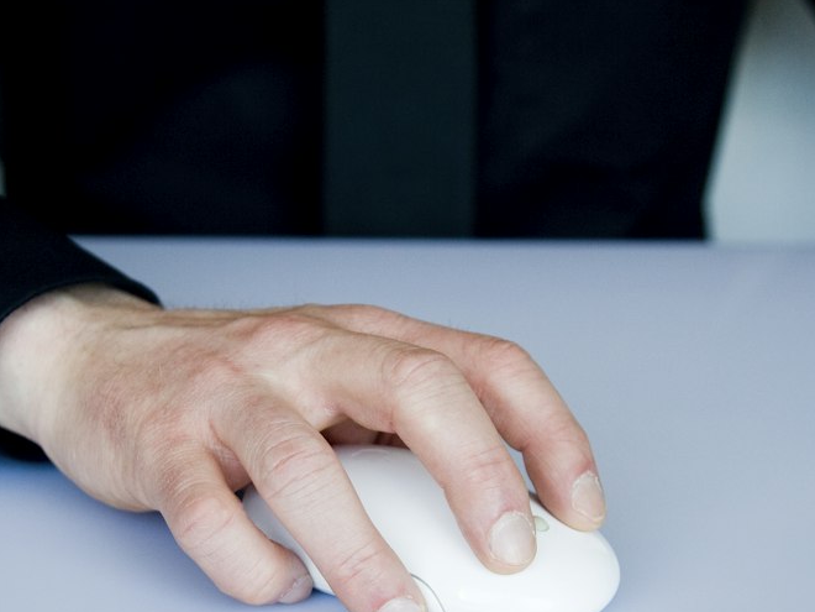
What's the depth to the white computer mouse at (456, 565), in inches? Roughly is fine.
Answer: 22 in.
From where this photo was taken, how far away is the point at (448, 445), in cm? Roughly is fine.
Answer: 55 cm.
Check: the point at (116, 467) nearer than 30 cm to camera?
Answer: No.
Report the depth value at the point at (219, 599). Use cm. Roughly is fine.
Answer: 57 cm.
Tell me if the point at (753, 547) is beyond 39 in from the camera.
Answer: No.
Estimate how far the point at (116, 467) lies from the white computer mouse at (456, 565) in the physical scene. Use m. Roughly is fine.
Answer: 0.11 m.
